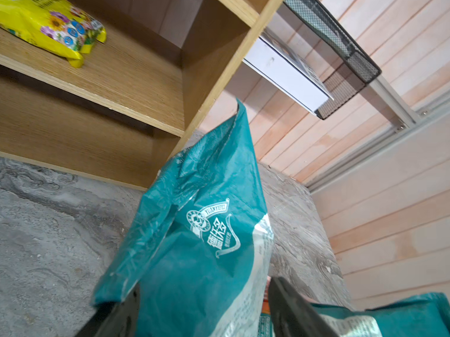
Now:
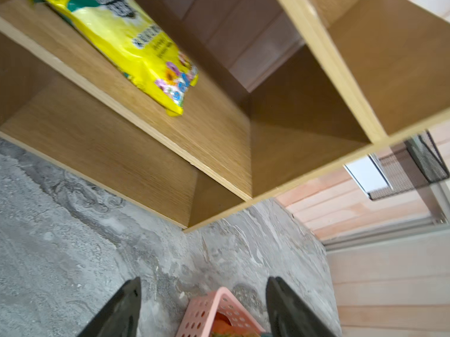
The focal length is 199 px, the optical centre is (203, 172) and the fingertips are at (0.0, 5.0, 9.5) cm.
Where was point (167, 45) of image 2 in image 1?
out of view
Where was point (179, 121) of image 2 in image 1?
[88, 71]
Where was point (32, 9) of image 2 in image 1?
out of view
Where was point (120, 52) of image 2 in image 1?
out of view
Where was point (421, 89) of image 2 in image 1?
out of view
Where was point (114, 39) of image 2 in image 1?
out of view
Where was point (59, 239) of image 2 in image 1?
[10, 219]
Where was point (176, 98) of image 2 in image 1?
[69, 43]
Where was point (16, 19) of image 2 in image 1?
out of view
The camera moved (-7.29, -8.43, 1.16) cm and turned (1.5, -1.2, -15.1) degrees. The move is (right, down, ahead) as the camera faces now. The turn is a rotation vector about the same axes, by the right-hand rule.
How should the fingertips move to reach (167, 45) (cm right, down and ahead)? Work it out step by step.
Match in image 1: out of view, so can't triangulate
Depth by eye ≈ 22.7 cm
Right of the camera ≈ -4.2 cm
Down from the camera ≈ -13.6 cm
From the fingertips = (right, down, depth) - fingertips = (-4.2, -13.6, 22.7) - (0.0, 5.0, 9.5) = (-4.2, -18.6, 13.2) cm
Between the fingers? no
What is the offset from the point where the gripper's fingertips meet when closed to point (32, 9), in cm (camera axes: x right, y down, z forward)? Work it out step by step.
Match in image 1: out of view, so can't triangulate
Depth by eye ≈ 16.8 cm
Right of the camera ≈ -14.5 cm
Down from the camera ≈ -13.0 cm
From the fingertips = (right, down, depth) - fingertips = (-14.5, -13.0, 16.8) - (0.0, 5.0, 9.5) = (-14.5, -18.0, 7.3) cm
Between the fingers? no
